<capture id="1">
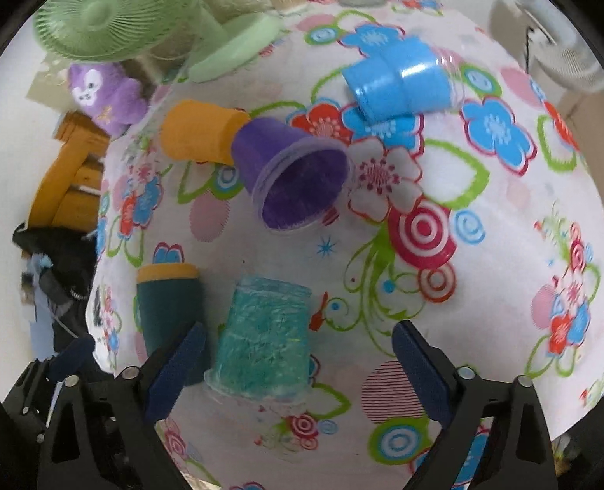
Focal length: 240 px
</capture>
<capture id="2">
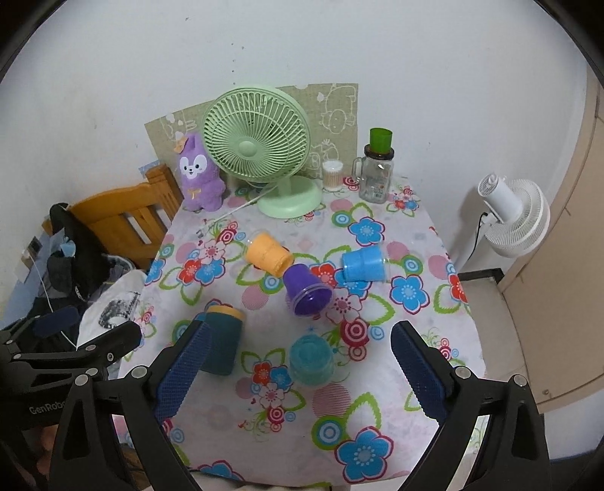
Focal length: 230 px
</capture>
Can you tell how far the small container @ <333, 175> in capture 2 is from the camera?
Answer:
57.3 centimetres
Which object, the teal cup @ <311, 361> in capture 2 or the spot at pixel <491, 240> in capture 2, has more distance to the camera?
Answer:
The spot at pixel <491, 240> in capture 2
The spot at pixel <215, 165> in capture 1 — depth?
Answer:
23.4 centimetres
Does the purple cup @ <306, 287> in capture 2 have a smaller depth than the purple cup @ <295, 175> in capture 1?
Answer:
No
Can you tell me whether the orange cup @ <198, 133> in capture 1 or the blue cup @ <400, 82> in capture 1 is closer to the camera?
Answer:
The blue cup
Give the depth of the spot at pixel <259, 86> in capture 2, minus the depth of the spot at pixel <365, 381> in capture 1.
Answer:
14.6 centimetres
